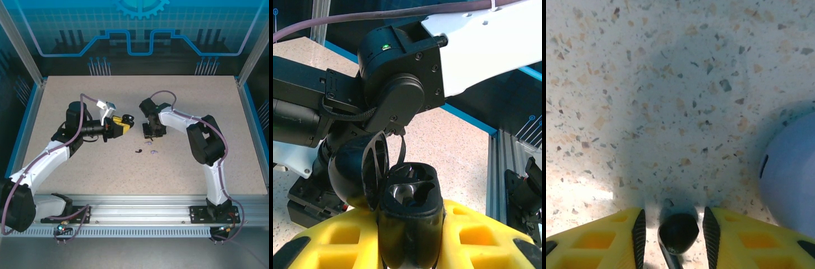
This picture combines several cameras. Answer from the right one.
### What left-right shift would put the TCP in line with the lavender case near (811, 179)?
4.0 centimetres to the right

### The lavender case near (811, 179) - up or down from the gripper axis in the wrist image?
up

### State the distance between the gripper fingertips and the black earbud near (679, 232).
0.7 centimetres

